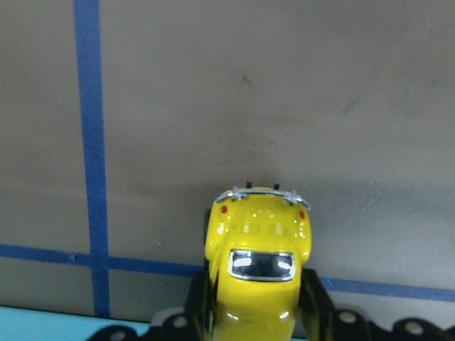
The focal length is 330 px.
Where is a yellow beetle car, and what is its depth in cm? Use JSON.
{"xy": [258, 241], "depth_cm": 13.4}
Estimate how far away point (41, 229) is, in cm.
18.4
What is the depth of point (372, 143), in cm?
15.9
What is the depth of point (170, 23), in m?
0.134
